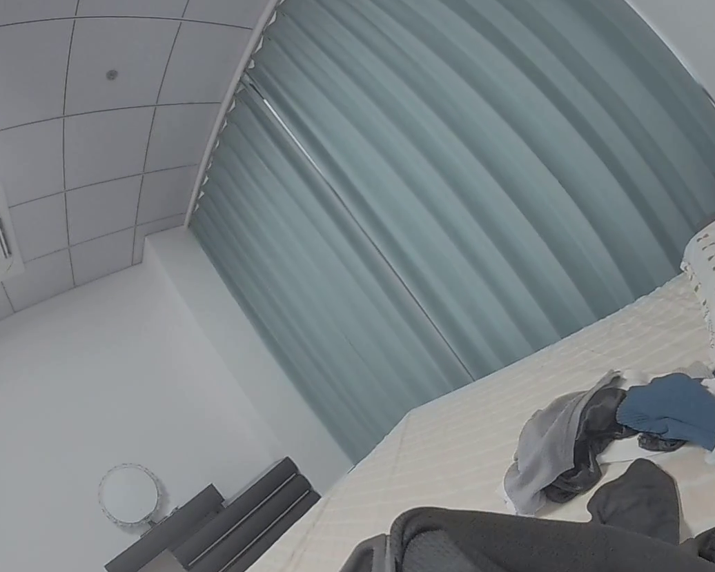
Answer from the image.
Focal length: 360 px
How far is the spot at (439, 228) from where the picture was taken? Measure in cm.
182.7 cm or so.
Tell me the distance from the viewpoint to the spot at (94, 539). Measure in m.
I'd estimate 1.914 m.
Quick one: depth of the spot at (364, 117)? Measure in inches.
It's about 75.1 in away.
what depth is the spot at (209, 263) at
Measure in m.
Roughly 3.355 m from the viewpoint.
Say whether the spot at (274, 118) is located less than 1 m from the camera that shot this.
nope
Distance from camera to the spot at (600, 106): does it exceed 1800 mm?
nope
